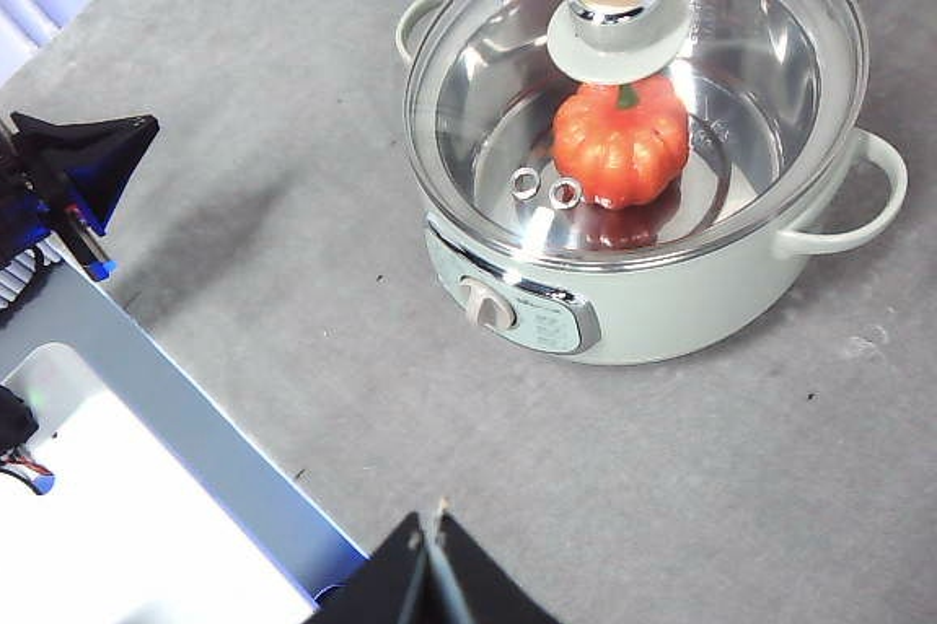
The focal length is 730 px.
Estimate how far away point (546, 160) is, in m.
0.515
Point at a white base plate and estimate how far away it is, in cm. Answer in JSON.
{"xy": [88, 554], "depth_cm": 52.0}
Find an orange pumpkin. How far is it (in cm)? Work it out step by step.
Pixel: (621, 137)
Edges: (551, 153), (688, 135)
Size in the image = √((688 - 551)² + (153 - 135)²) = 138 px
Physical size ≈ 7.8 cm
Distance = focal length · physical size / size in the image = 730 · 7.8 / 138 = 41.3 cm
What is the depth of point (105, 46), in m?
0.724
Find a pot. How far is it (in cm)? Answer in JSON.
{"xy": [662, 277], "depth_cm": 36.3}
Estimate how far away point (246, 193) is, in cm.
61.2
